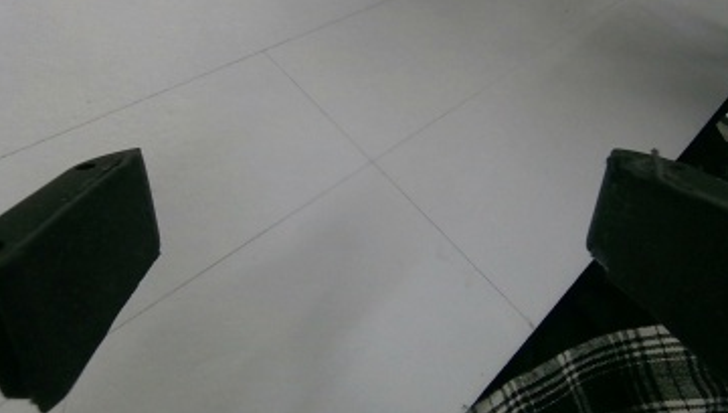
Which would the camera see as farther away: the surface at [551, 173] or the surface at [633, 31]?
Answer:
surface at [633, 31]
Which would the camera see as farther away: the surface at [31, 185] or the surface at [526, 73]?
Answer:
surface at [526, 73]
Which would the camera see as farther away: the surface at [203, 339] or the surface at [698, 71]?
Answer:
surface at [698, 71]
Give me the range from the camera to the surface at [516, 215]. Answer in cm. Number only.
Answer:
23.0
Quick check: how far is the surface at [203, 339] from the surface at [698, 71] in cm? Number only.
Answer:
39.0
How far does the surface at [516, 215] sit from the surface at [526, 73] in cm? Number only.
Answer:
11.3
